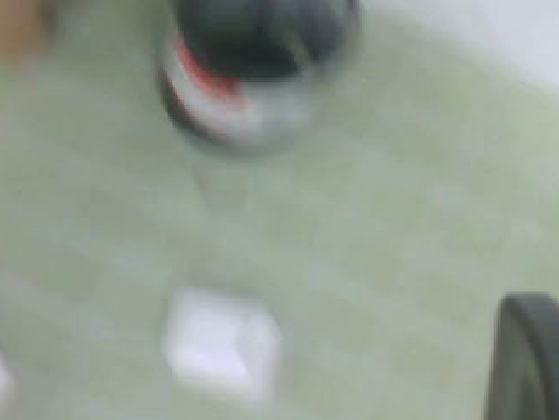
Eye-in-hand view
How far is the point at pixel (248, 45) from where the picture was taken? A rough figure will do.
619 millimeters
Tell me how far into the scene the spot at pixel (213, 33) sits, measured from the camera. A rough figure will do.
613 millimeters
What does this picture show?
A blurry view of a pale green surface with a dark rounded object that has a red and white band, a small white item, and a dark gripper part at the right edge.
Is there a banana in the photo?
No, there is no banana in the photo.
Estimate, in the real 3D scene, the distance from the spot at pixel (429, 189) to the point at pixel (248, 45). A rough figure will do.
150 millimeters
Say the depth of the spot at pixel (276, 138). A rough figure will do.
638 millimeters
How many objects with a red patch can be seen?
There is one object with a red patch.
